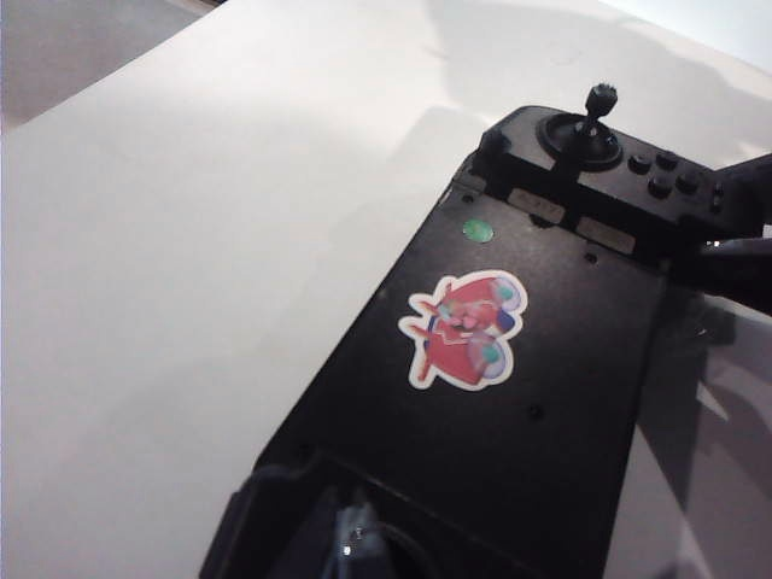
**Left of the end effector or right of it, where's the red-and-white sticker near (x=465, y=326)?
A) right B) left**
A) right

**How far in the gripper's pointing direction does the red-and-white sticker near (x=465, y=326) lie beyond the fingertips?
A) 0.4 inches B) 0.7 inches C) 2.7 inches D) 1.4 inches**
C) 2.7 inches

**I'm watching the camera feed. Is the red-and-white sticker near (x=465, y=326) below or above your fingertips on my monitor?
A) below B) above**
B) above

